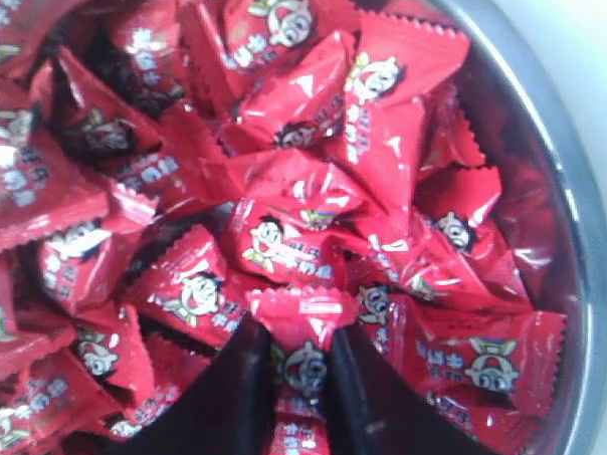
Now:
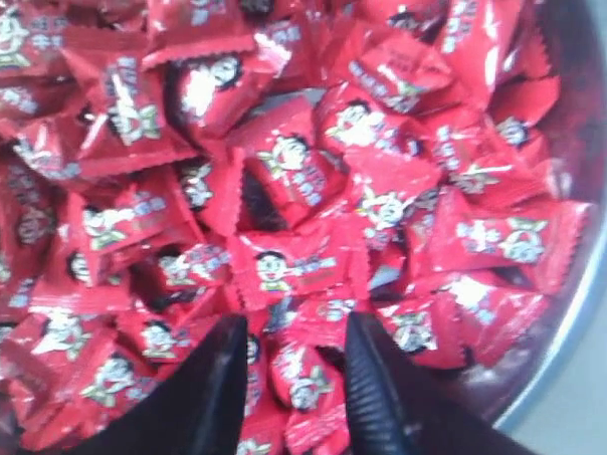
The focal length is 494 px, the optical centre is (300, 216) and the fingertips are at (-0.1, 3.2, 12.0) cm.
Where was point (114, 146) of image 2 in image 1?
out of view
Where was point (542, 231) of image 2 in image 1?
[512, 354]
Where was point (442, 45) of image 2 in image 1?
[346, 154]
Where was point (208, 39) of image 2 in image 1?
[47, 214]
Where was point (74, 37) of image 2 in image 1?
out of view
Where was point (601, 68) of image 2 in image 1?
[543, 149]
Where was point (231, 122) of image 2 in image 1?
[110, 286]
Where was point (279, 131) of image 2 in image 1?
[181, 273]
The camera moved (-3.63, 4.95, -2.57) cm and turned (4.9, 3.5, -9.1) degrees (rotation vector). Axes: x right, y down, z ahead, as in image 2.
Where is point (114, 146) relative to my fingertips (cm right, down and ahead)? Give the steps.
Match in image 1: out of view, so can't triangulate
Depth by eye ≈ 13.4 cm
Right of the camera = (x − centre x) × depth ÷ focal length = (114 − 300) × 13.4 ÷ 494 = -5.0 cm
Down from the camera = (y − centre y) × depth ÷ focal length = (146 − 216) × 13.4 ÷ 494 = -1.9 cm
Offset = (right, down, depth) − fingertips = (-5.0, -1.9, 13.4) − (-0.1, 3.2, 12.0) = (-4.9, -5.1, 1.4) cm
Between the fingers? no
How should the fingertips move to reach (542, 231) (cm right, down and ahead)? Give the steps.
Match in image 1: (512, 354)
Lens distortion: small
Without the rotation = (512, 354) rotated by (-4.9, -3.5, 9.1) degrees = (455, 427)
Disparity in y = 427 − 231 = 196 px
Pixels from centre = 427 − 216 = 211 px
Depth = (focal length × move down − pixels from centre × move ahead) ÷ disparity = (494 × 4.95 − 211 × (-2.57)) ÷ 196 = (2445.3 − (-542.27)) ÷ 196 = 2987.57 ÷ 196 = 15.2 cm
Right of the camera = (x − centre x) × depth ÷ focal length = (542 − 300) × 15.2 ÷ 494 = 7.4 cm
Down from the camera = (y − centre y) × depth ÷ focal length = (231 − 216) × 15.2 ÷ 494 = 0.5 cm
Offset = (right, down, depth) − fingertips = (7.4, 0.5, 15.2) − (-0.1, 3.2, 12.0) = (7.5, -2.7, 3.2) cm
Between the fingers? no
